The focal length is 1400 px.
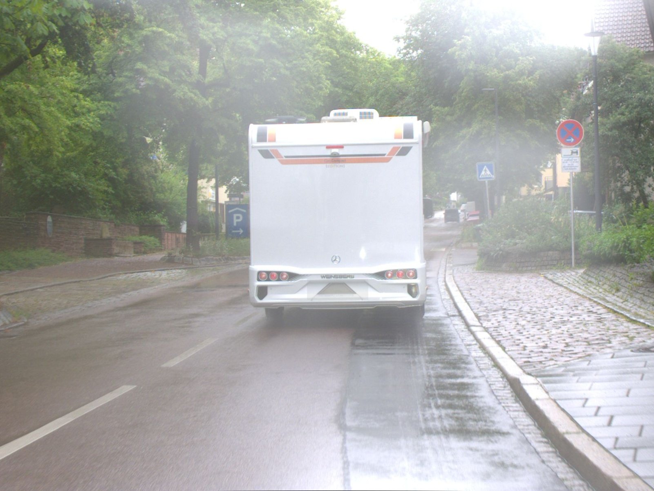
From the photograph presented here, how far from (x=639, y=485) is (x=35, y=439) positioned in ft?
12.8

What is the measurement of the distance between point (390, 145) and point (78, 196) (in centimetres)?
3195

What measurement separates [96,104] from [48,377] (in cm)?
2600

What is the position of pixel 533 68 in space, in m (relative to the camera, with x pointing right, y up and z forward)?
(8.45, 7.22, 57.36)

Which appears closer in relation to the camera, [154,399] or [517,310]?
[154,399]

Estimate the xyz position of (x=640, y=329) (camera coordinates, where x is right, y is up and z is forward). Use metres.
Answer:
(3.46, -0.92, 15.44)

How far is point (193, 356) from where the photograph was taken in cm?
1419

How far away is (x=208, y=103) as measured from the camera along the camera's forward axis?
135 feet

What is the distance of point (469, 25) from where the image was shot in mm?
61023

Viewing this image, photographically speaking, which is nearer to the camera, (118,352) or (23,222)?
(118,352)

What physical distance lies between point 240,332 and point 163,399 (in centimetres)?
587

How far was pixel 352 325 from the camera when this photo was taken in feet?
56.6

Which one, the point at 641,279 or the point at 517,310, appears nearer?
the point at 517,310

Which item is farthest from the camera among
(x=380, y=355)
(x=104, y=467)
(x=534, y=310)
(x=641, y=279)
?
(x=641, y=279)

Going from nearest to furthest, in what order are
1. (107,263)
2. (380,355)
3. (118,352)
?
(118,352) → (380,355) → (107,263)

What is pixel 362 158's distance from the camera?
17.3 meters

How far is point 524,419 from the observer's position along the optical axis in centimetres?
1008

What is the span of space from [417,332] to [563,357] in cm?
404

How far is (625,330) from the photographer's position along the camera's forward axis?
51.2 feet

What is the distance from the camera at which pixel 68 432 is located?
9279 millimetres

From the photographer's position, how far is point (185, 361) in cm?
1366

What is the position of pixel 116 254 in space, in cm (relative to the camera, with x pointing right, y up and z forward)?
(-623, -26, 4140)

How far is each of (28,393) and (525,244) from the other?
2128 centimetres
